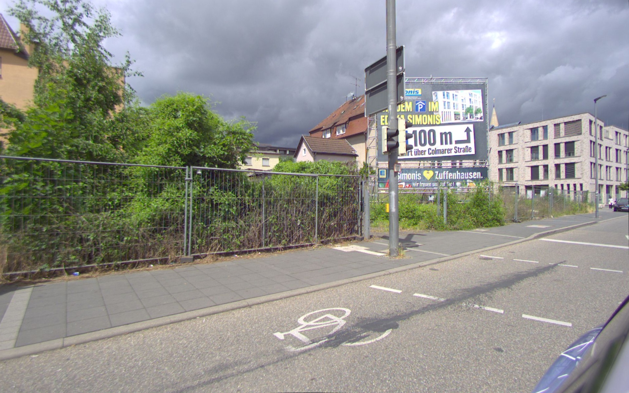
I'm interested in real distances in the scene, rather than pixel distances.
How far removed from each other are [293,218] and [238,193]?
154cm

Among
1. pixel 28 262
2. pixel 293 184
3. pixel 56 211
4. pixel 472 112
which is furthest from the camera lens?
pixel 472 112

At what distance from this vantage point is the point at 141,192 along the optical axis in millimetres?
7533

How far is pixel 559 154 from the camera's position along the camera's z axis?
180 feet

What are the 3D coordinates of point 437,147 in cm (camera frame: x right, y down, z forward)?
(673, -231, 1722)

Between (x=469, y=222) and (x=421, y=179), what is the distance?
4.19 meters

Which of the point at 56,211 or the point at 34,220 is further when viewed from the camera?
the point at 56,211

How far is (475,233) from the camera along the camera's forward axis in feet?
38.1

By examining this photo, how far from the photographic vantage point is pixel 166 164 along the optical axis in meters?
7.29

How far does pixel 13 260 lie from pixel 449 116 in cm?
1780

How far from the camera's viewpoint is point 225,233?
736 cm

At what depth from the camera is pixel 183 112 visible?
7.84 metres

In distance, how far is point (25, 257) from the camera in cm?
537

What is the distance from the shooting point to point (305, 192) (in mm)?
9040

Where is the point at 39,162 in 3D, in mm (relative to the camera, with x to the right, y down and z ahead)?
(-4902, -531, 5885)

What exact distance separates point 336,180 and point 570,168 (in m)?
60.5

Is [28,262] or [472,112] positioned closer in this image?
[28,262]

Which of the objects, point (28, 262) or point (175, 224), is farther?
point (175, 224)

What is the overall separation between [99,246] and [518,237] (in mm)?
11835

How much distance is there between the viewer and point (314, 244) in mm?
8889

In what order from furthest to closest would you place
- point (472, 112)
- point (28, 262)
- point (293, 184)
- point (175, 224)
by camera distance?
point (472, 112) → point (293, 184) → point (175, 224) → point (28, 262)

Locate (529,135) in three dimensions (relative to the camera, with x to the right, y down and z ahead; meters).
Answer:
(39.61, -10.05, 58.86)

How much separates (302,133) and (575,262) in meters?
24.6
